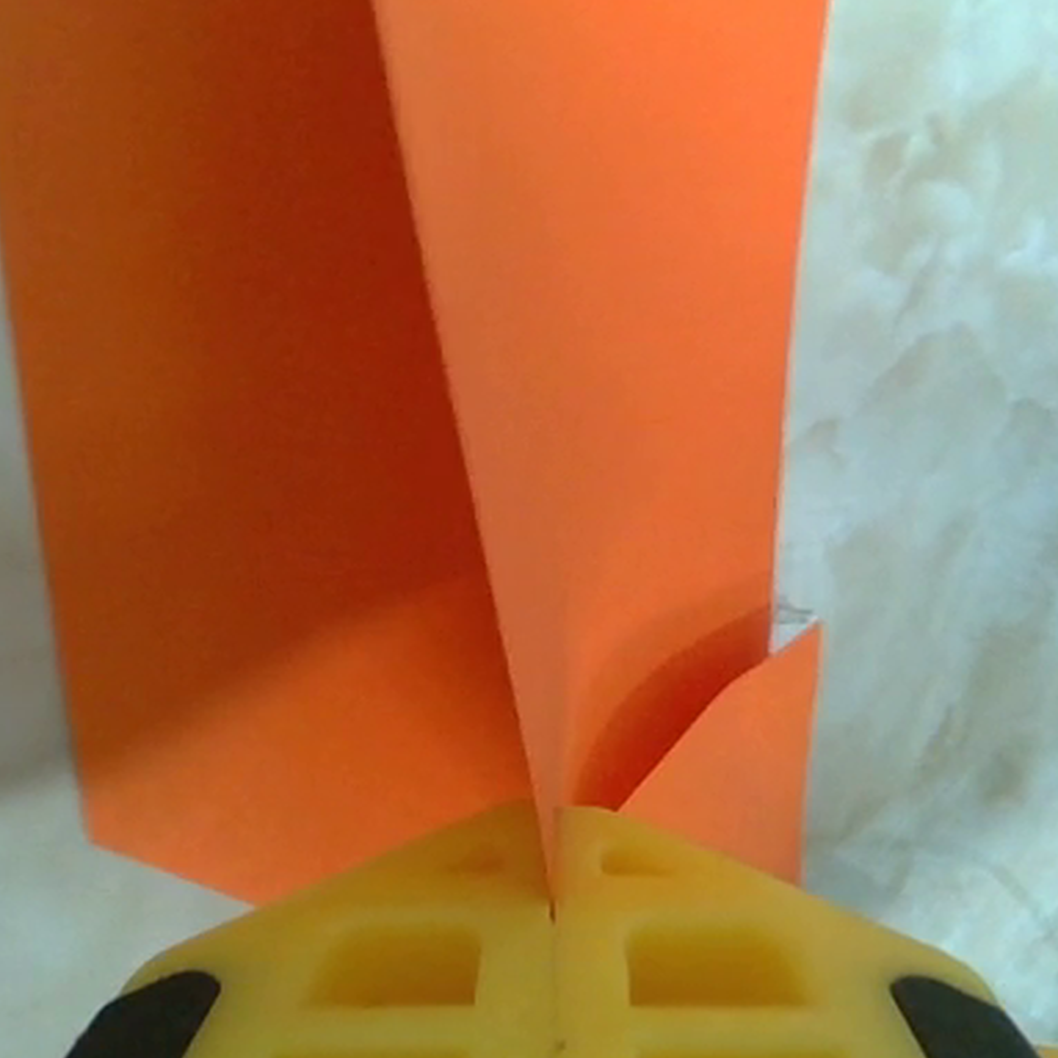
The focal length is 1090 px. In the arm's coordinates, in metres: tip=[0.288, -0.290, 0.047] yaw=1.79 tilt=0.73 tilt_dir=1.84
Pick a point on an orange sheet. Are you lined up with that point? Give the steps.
Orange sheet: pixel (296, 675)
Spot straight below the gripper: (367, 702)
Gap right in the picture ≈ -0.007 m
Gap up in the picture ≈ 0.006 m
Picture right, in the arm's axes = (cos(yaw), sin(yaw)) = (cos(1.79), sin(1.79)) = (-0.217, 0.976)
Picture up, in the arm's axes = (-sin(yaw), cos(yaw)) = (-0.976, -0.217)
Move = gap right · picture right + gap up · picture up = -0.007 · (-0.217, 0.976) + 0.006 · (-0.976, -0.217) = (-0.004, -0.008) m
Target = tip + move = (0.288, -0.290) + (-0.004, -0.008) = (0.284, -0.298) m
Distance to move = √((-0.004)² + (-0.008)²) = 0.009 m
Lined up (within 0.02 m)? 0.009 < 0.02, so yes
